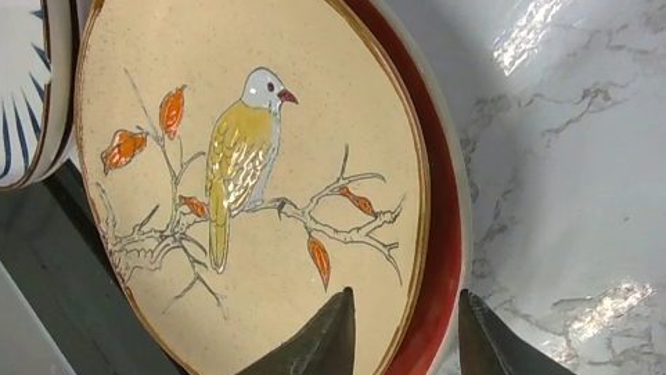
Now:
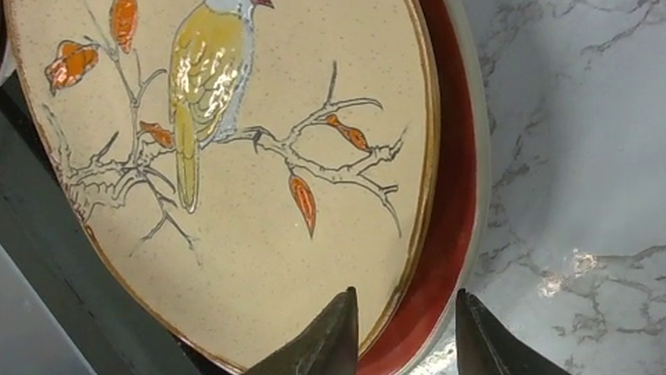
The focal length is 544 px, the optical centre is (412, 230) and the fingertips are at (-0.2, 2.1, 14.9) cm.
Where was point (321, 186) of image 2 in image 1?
[335, 246]
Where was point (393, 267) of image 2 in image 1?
[395, 311]
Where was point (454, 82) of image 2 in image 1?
[440, 160]
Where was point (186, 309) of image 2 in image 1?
[212, 359]
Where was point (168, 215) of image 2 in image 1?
[199, 275]
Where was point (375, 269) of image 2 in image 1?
[380, 314]
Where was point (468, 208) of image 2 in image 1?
[455, 259]
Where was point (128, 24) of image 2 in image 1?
[174, 116]
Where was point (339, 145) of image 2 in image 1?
[350, 212]
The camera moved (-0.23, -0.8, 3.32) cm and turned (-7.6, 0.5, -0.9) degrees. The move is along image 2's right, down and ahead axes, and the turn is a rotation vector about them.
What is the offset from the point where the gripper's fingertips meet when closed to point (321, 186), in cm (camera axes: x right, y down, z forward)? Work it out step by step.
Same point in image 1: (335, 246)
Lens distortion: small, but there's too little parallax to triangulate reliably
Estimated depth ≈ 17.8 cm
Right of the camera = (x - centre x) * depth / focal length = (321 - 412) * 17.8 / 544 = -3.0 cm
Down from the camera = (y - centre y) * depth / focal length = (186 - 230) * 17.8 / 544 = -1.4 cm
Offset = (right, down, depth) - fingertips = (-3.0, -1.4, 17.8) - (-0.2, 2.1, 14.9) = (-2.8, -3.5, 2.9) cm
Between the fingers? no
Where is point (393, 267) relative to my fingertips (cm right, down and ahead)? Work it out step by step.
Same point in image 1: (395, 311)
Lens distortion: small
Corrected for the turn = (395, 311) rotated by (7.6, -0.5, 0.9) degrees = (390, 238)
Parallax in y = 238 - 267 = -29 px
Pixels from centre = 238 - 230 = 8 px
Depth = (focal length * move down - pixels from centre * move ahead) / parallax = (544 * (-0.8) - 8 * 3.32) / (-29) = (-435.2 - 26.56) / (-29) = -461.76 / (-29) = 15.9 cm
Right of the camera = (x - centre x) * depth / focal length = (393 - 412) * 15.9 / 544 = -0.6 cm
Down from the camera = (y - centre y) * depth / focal length = (267 - 230) * 15.9 / 544 = 1.1 cm
Offset = (right, down, depth) - fingertips = (-0.6, 1.1, 15.9) - (-0.2, 2.1, 14.9) = (-0.4, -1.0, 1.0) cm
Between the fingers? maybe
